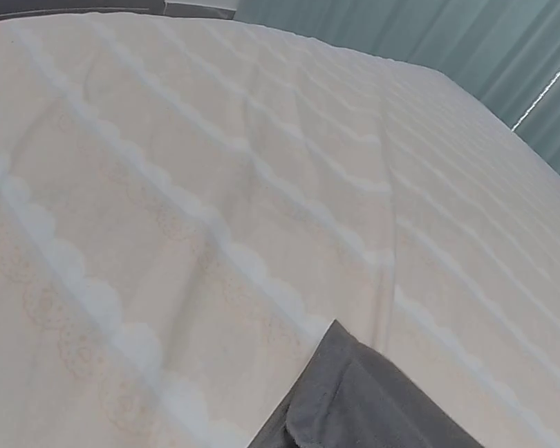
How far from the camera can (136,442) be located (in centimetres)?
11.4

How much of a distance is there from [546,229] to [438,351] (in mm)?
418

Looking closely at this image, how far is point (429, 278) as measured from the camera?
25.1 centimetres

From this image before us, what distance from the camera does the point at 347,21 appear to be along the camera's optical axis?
1.755 m

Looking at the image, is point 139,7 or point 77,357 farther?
point 139,7

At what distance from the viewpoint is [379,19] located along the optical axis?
1637 millimetres

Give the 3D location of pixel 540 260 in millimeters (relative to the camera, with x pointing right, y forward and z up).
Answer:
(322, 371, -34)

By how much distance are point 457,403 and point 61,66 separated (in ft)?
1.281

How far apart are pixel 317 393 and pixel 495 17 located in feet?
5.658

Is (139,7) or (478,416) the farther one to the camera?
(139,7)

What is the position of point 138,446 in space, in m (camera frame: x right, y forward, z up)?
(-0.056, 0.114, -0.078)

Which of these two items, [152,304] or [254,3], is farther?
[254,3]

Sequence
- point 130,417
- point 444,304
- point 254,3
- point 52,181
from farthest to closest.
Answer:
point 254,3 > point 444,304 > point 52,181 > point 130,417

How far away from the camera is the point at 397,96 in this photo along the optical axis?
602 millimetres

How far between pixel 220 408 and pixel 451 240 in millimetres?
260

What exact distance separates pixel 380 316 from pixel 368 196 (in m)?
0.125

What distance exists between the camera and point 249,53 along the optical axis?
45.8cm

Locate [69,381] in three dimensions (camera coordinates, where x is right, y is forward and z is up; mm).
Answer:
(-83, 122, -55)

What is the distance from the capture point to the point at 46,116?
23.2 centimetres

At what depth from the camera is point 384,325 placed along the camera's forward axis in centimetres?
19.8

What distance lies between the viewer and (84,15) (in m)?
0.365

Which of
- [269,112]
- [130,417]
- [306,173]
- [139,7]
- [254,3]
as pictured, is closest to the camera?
[130,417]

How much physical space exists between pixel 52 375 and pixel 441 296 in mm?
240
